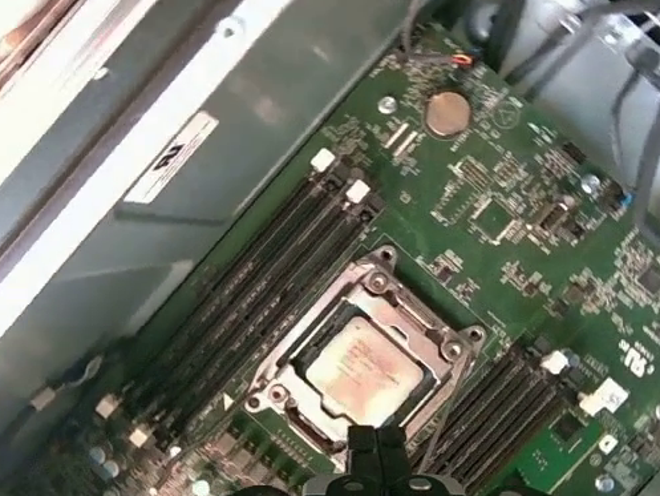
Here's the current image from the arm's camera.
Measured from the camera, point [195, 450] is 253 mm away.
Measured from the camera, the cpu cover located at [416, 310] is 239 mm away.
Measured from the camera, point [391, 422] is 243 mm away.
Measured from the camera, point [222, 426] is 252 mm away.
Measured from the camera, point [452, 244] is 244 mm away.
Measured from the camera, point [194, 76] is 99 mm away.
